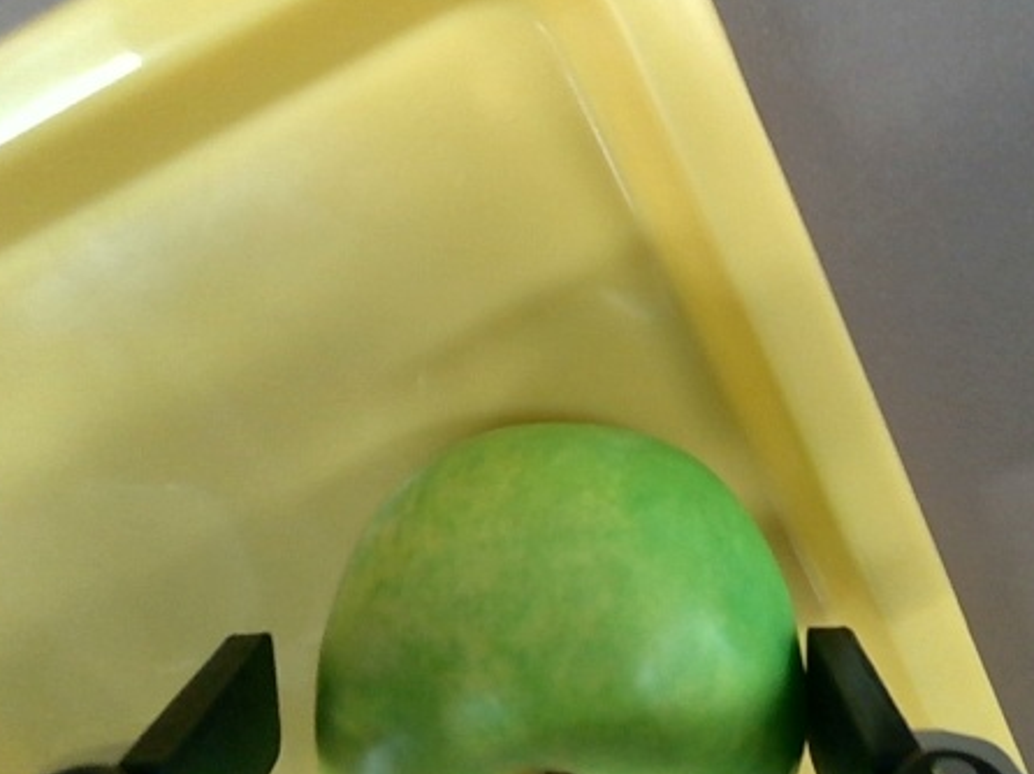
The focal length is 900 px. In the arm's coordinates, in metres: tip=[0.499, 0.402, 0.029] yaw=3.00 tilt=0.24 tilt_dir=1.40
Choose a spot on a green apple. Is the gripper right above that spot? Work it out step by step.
Green apple: at (562, 629)
Where the gripper would land: (541, 647)
Offset right in the picture: about 0.005 m
Offset up in the picture: about 0.026 m
Picture right, in the arm's axes = (cos(yaw), sin(yaw)) = (cos(3.00), sin(3.00)) = (-0.990, 0.141)
Picture up, in the arm's axes = (-sin(yaw), cos(yaw)) = (-0.141, -0.990)
Move = offset right * picture right + offset up * picture up = 0.005 * (-0.990, 0.141) + 0.026 * (-0.141, -0.990) = (-0.009, -0.025) m
New position = tip + move = (0.499, 0.402) + (-0.009, -0.025) = (0.490, 0.377) m
Length of the move = sqrt((-0.009)^2 + (-0.025)^2) = 0.027 m
Lined up (within 0.02 m)? 0.027 >= 0.02, so no
